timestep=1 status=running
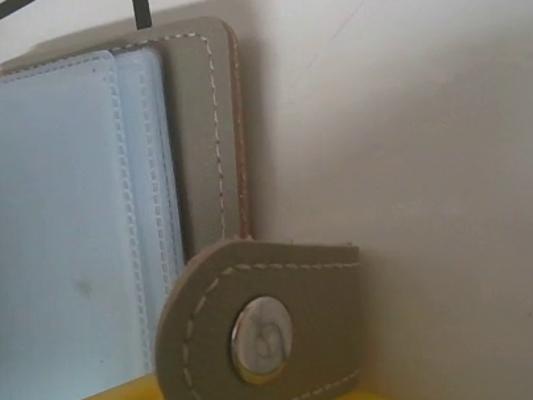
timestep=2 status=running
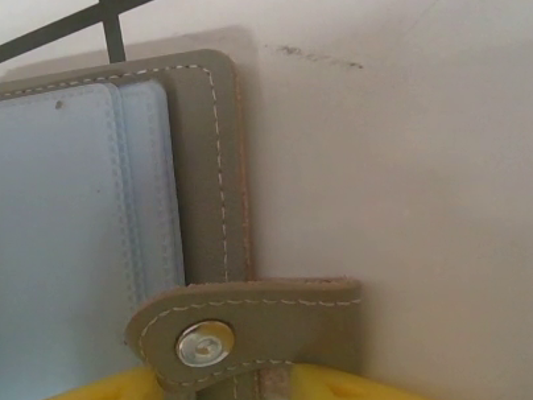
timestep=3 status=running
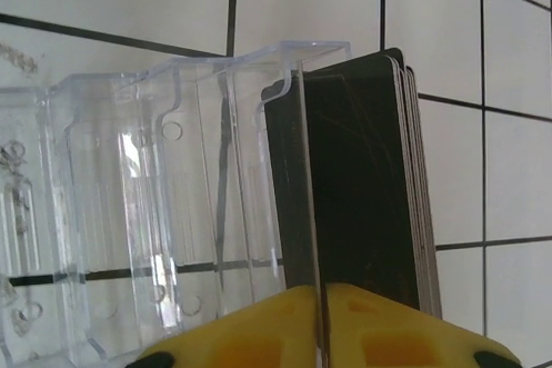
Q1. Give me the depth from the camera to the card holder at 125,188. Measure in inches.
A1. 7.3 inches

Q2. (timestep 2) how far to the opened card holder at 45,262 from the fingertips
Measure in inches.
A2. 1.7 inches

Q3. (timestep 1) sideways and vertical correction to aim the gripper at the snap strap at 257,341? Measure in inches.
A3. right: 0.1 inches and up: 1.1 inches

